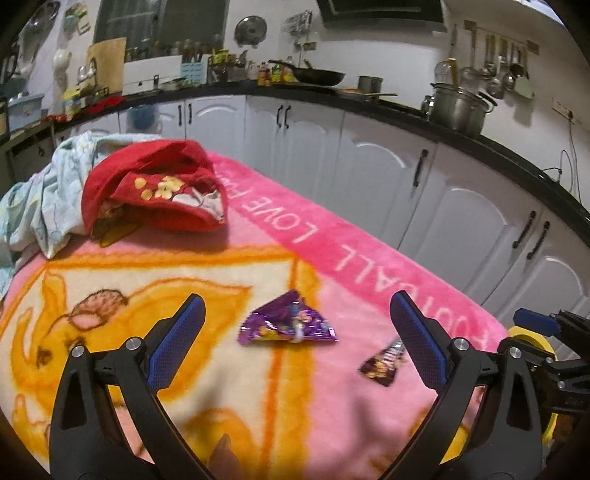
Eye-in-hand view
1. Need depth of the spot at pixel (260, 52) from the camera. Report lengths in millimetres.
Around 1532 millimetres.
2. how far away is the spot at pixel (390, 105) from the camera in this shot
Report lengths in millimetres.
Around 1013 millimetres.
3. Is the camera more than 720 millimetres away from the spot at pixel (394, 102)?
Yes.
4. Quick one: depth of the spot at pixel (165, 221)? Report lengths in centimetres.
Around 25.9 centimetres.
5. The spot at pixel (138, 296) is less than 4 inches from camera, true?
No.
